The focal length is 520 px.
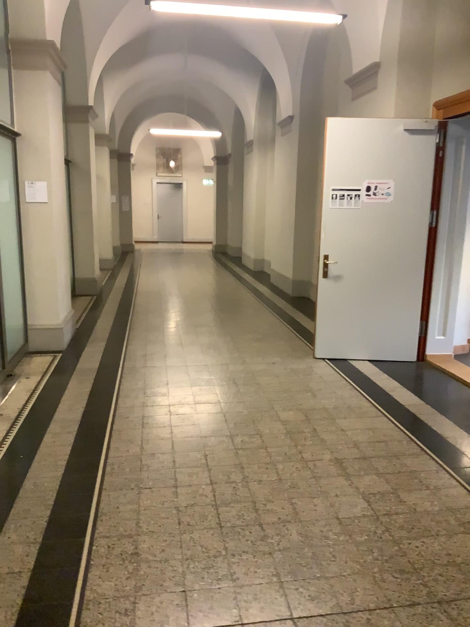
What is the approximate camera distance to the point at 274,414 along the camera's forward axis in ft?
12.9

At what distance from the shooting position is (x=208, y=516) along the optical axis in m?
2.61

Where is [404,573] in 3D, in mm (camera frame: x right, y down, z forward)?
(728, 1142, 2238)

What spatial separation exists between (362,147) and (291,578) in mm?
3955

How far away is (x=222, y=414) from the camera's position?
390 centimetres

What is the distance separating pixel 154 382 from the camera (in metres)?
4.55

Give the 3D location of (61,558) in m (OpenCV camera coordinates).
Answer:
(-0.76, 1.11, 2.29)

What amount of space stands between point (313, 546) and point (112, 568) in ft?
2.96

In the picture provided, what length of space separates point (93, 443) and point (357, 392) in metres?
2.21

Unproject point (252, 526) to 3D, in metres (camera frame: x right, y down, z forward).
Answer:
(0.09, 1.07, 2.54)

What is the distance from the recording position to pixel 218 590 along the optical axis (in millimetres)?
2129

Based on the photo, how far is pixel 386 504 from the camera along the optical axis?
275 centimetres

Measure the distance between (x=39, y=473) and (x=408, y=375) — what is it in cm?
333

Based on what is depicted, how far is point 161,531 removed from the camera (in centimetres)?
249

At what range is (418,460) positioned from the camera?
10.6 ft

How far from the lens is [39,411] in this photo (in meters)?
3.89

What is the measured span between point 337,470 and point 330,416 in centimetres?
81
